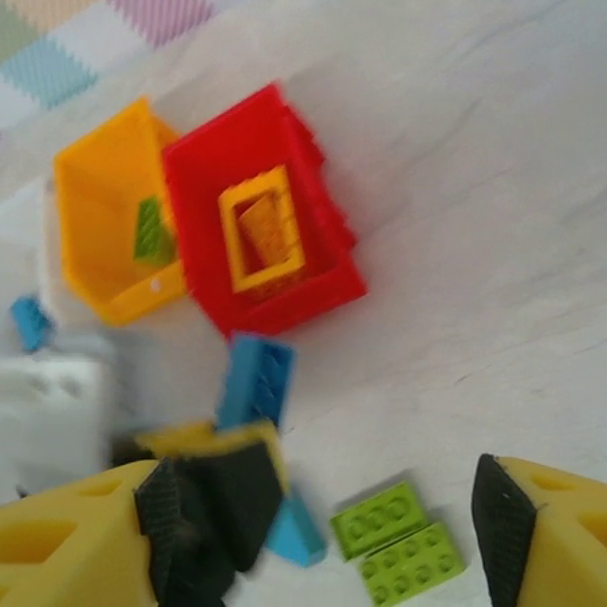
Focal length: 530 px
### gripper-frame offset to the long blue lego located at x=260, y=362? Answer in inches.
1.2 left, 3.4 down, 6.4 forward

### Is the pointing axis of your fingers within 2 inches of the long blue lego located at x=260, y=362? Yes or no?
no

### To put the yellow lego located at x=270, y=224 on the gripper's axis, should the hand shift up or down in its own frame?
down

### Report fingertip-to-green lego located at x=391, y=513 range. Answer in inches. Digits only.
11.6

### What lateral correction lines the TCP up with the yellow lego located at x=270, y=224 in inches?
1.6 left

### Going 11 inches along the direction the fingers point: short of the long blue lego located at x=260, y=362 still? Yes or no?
no

